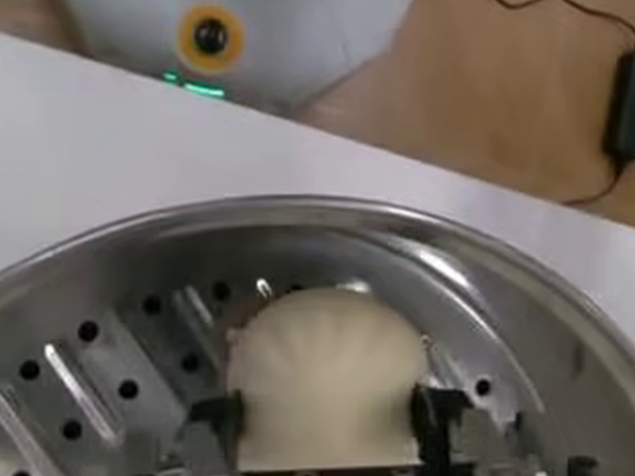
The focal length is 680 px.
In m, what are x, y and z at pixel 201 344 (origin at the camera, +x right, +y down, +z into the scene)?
(-0.042, 0.038, 0.237)

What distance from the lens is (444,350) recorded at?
26.8 cm

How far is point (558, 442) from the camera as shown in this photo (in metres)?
0.275

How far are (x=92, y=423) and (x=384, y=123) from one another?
1.038 metres

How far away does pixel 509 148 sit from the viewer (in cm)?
129.1

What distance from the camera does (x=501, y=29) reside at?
127.5 centimetres

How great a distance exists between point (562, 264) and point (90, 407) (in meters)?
0.342

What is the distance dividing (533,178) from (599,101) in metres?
0.216

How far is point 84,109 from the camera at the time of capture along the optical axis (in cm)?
35.7

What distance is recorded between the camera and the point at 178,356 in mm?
234

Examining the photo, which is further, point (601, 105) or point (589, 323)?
point (601, 105)

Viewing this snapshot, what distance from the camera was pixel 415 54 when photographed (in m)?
1.221

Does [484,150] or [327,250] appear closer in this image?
[327,250]

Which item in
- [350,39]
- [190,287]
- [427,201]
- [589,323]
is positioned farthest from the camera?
[350,39]

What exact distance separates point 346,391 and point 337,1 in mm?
830

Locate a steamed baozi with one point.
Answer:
[325,376]

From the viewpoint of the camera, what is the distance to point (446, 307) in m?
0.264

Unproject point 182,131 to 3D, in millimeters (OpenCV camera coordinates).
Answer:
(-75, -59, 374)
